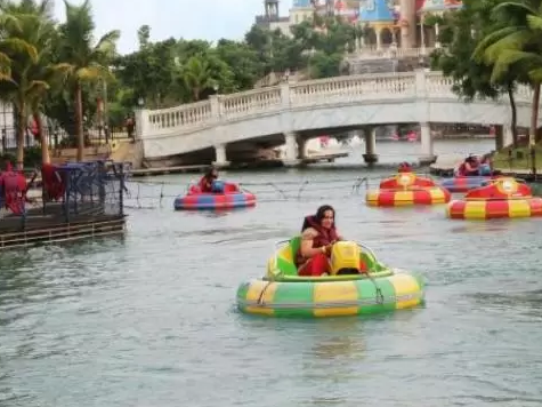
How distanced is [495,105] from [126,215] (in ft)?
105

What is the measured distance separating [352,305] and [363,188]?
35.2 m

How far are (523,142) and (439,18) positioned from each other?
8911mm

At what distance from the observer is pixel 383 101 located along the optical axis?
66.6 meters

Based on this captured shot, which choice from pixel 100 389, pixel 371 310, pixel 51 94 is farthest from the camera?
pixel 51 94

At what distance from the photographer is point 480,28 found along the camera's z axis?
61.5 m

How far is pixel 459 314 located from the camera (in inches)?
743

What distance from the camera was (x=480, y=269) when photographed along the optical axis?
78.5 ft

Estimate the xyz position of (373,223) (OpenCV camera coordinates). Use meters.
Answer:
(2.44, 0.48, 35.28)

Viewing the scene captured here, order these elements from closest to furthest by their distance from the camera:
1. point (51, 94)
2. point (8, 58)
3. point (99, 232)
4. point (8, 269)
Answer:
1. point (8, 269)
2. point (99, 232)
3. point (8, 58)
4. point (51, 94)

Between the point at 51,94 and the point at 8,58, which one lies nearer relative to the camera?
the point at 8,58

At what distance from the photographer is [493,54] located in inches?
2162

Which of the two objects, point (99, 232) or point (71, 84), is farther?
point (71, 84)

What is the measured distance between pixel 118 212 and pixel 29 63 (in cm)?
2820

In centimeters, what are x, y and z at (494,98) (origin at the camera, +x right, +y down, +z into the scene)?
(961, -448, 6320)

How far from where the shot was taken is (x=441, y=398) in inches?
547

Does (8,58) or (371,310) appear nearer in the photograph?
(371,310)

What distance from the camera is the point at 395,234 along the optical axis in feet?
103

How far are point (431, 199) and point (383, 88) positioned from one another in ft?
88.1

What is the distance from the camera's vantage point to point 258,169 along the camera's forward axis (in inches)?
2841

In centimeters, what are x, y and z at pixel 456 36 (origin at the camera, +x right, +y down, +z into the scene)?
(791, -711, 6255)

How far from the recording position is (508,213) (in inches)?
1329

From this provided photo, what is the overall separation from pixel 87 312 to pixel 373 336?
4967 millimetres
